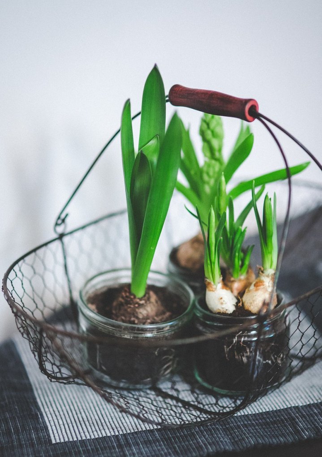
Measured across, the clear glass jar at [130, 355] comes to 3.4 in.
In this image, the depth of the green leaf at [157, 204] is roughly 17.4 in.
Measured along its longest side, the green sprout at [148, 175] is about 6.1 in.
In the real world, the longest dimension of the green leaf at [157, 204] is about 4.8 in.
